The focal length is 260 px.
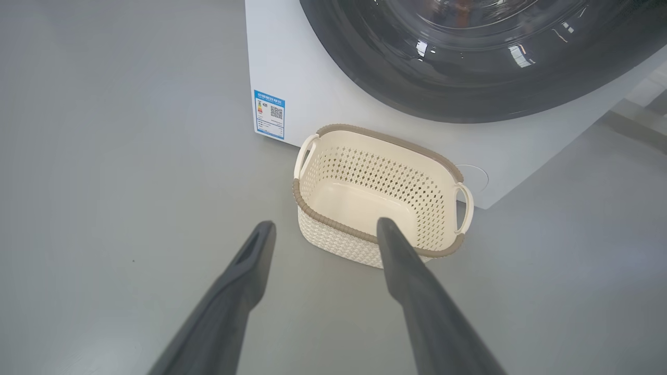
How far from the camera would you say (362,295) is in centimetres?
42.2

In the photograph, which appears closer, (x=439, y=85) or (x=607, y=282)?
(x=439, y=85)

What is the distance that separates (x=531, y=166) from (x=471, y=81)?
0.764 feet

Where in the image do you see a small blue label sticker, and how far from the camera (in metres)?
(269, 114), 0.517 metres

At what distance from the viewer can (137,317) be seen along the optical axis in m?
0.344

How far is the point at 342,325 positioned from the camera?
388 millimetres

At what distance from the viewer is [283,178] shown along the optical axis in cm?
53.3

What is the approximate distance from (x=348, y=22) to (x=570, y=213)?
0.715m

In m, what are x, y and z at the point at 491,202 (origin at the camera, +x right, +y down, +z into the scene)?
(0.339, 0.046, 0.546)

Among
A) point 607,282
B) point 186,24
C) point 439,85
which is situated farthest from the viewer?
point 186,24

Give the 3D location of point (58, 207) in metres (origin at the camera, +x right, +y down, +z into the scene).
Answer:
(-0.457, 0.043, 0.406)

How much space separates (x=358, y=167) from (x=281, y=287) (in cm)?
27.0

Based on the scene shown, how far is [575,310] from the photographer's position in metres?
0.473

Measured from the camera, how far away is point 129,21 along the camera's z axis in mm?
720

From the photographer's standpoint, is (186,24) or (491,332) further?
(186,24)

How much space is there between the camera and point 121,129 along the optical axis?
51.5cm

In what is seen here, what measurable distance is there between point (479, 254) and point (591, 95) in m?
0.323

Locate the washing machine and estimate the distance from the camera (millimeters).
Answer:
(312, 63), 413 millimeters

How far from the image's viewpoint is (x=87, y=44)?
2.078 feet
